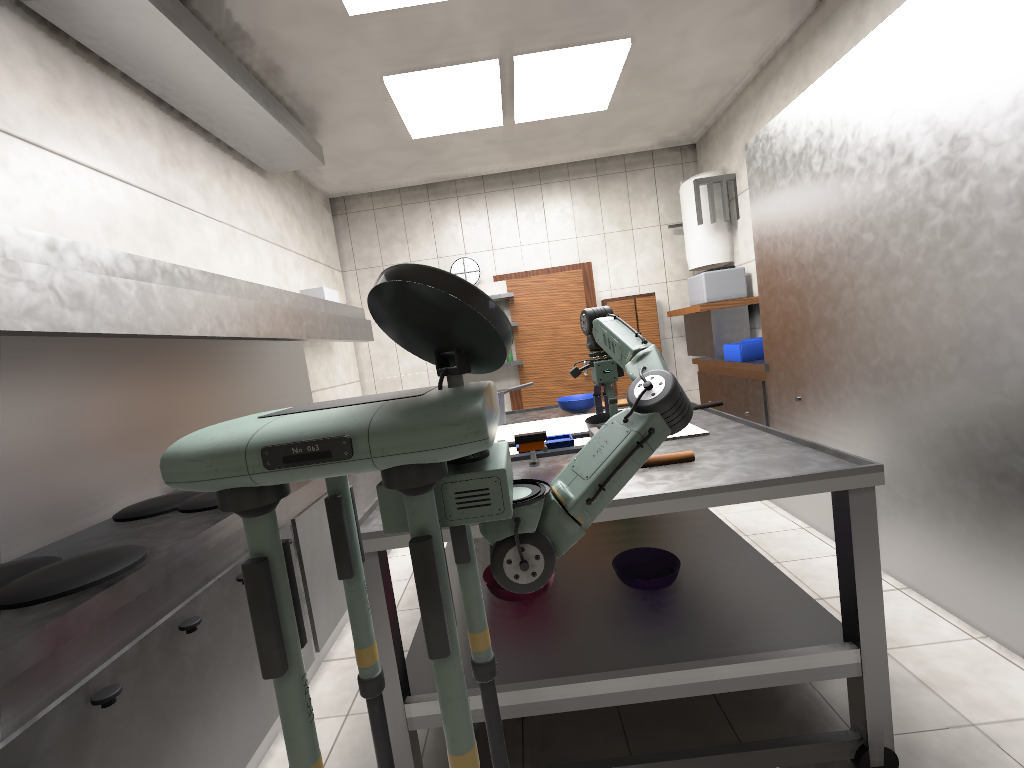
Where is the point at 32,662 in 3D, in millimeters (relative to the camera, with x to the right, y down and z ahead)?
(-951, 552, 898)

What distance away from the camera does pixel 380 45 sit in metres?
2.630

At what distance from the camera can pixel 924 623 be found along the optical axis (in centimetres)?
185.0

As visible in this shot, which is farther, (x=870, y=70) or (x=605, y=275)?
(x=605, y=275)

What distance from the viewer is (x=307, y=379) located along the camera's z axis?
361.9 cm

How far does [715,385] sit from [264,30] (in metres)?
3.843

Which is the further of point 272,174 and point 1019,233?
point 272,174

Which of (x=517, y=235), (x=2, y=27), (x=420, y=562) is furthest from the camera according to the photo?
(x=517, y=235)

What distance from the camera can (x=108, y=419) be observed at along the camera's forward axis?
1853 mm

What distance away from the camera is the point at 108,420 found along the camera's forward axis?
185.3 cm

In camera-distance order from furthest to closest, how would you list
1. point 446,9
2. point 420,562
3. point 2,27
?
point 446,9 > point 2,27 > point 420,562

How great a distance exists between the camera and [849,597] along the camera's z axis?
1.256 meters

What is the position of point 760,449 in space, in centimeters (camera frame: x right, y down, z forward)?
(83.2, 21.9, 151.7)

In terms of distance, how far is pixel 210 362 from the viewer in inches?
98.90

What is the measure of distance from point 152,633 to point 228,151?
3095 millimetres

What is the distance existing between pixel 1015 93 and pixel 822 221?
36.16 inches

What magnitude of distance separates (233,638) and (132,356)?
4.321 ft

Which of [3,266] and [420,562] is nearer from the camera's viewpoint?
[420,562]

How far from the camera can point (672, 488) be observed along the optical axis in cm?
127.3

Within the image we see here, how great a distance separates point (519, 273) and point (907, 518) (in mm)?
3727

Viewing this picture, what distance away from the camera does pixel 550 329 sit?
4.831 m

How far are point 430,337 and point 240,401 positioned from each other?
2.499 m

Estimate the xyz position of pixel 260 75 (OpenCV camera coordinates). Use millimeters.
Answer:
(-1523, -1868, 2742)
